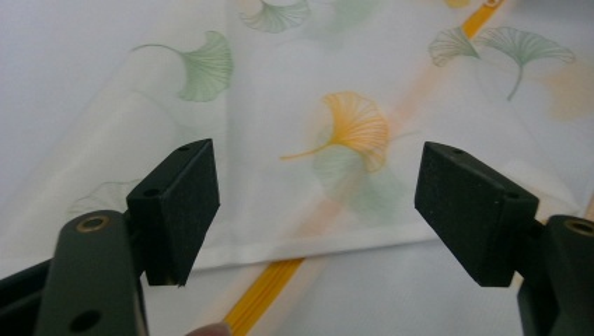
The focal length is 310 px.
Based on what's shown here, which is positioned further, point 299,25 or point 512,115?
point 299,25

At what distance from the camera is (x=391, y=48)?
0.204 metres

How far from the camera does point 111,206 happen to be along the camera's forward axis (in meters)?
0.136

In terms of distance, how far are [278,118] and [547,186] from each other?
0.146 meters

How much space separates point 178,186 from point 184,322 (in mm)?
88

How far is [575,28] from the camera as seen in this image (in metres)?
0.199

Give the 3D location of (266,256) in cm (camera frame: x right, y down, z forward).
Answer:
(-1.4, 4.2, 14.4)

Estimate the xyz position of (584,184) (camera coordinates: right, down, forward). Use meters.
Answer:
(0.145, 0.008, 0.152)

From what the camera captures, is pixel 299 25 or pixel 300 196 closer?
pixel 300 196

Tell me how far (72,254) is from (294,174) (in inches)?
4.47

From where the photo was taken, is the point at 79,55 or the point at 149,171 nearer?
the point at 149,171

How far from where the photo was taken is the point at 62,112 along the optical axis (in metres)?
0.208

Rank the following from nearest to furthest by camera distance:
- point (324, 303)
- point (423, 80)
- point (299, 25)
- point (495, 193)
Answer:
point (495, 193) → point (324, 303) → point (423, 80) → point (299, 25)

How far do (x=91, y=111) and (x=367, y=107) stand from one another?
0.151m

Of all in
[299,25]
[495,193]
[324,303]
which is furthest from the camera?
[299,25]

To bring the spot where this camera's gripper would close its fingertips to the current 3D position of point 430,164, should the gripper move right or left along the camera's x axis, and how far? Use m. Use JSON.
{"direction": "right", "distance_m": 0.039}

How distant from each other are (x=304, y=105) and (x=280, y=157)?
3.8 centimetres

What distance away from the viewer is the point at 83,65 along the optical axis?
23.1cm

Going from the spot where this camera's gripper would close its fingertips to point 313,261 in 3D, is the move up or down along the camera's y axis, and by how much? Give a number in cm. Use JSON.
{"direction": "down", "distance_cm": 4.8}

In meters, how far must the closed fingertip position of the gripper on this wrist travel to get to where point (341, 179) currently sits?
0.057

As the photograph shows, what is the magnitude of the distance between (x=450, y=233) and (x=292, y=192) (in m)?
0.086

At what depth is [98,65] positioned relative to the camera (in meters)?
0.229

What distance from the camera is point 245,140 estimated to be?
177mm

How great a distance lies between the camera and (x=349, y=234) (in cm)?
14.7

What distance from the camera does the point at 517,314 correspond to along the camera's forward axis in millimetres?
126

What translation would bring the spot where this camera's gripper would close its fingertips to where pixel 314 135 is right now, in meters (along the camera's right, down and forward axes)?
(0.005, -0.015, 0.068)

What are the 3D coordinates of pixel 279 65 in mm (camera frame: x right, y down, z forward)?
(-12, -70, 205)
